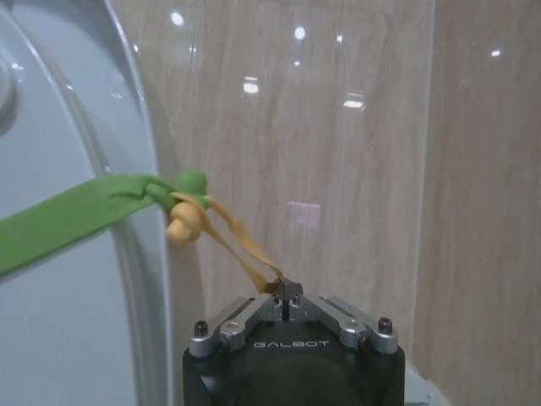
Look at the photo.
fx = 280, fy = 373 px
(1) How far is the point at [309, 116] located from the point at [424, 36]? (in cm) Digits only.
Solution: 29
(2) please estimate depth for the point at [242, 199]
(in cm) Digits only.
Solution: 60
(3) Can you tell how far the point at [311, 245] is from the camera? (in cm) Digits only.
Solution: 60
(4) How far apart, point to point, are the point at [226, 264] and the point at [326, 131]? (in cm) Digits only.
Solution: 31
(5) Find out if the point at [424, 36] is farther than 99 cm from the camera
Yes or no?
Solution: no
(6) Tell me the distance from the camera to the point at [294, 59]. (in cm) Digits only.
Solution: 60
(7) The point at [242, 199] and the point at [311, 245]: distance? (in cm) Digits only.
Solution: 17
